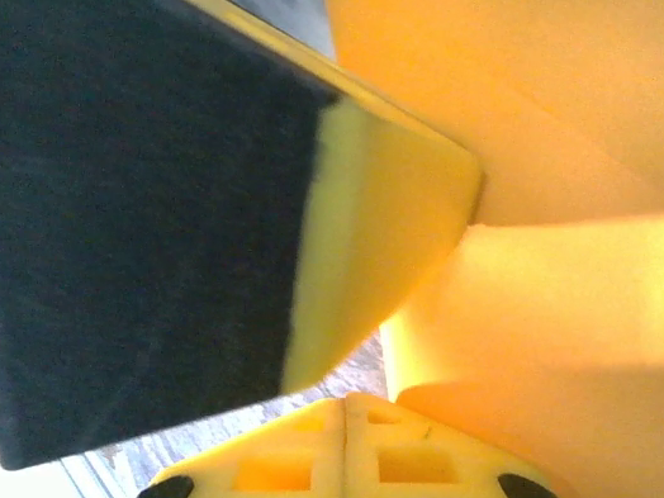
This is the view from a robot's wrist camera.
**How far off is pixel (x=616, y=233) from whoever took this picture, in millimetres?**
Approximately 67 millimetres.

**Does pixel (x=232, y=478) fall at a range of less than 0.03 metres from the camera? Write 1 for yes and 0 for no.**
0

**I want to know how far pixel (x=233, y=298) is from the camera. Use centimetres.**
Somewhere near 5.0 centimetres.

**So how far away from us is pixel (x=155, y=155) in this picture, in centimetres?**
4.2 centimetres or so.

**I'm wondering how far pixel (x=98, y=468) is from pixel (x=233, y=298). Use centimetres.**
It's about 20.6 centimetres.

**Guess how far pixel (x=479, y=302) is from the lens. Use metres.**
Depth: 0.082 metres.

